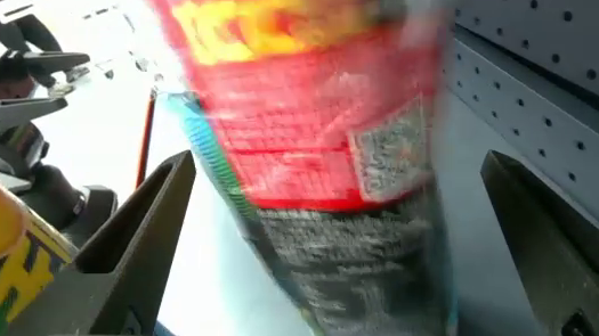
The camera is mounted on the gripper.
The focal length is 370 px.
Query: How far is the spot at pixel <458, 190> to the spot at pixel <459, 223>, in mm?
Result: 27 millimeters
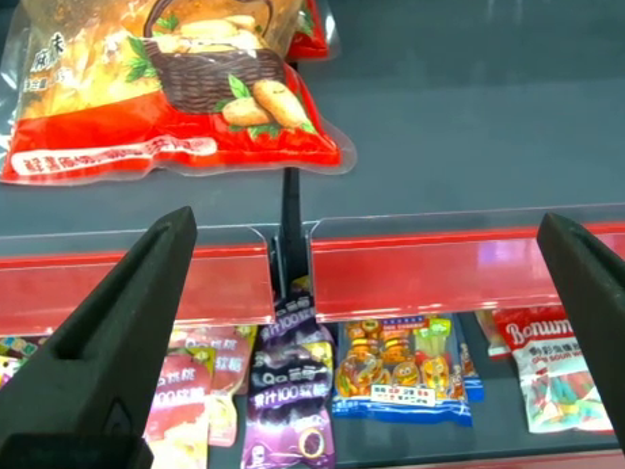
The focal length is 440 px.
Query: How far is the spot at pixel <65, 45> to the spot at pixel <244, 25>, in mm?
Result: 88 millimeters
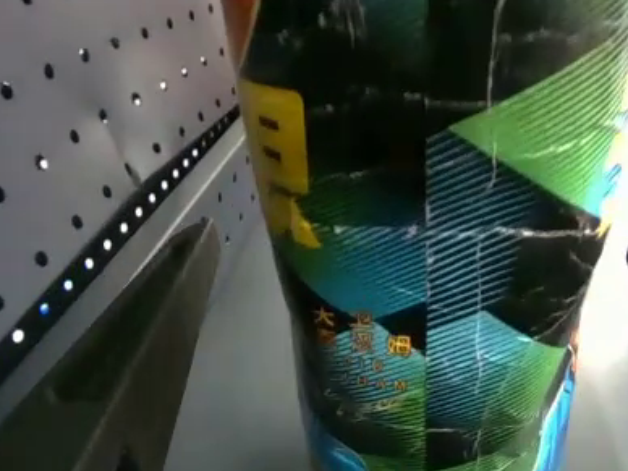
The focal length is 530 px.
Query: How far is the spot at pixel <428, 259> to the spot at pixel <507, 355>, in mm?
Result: 21 millimeters
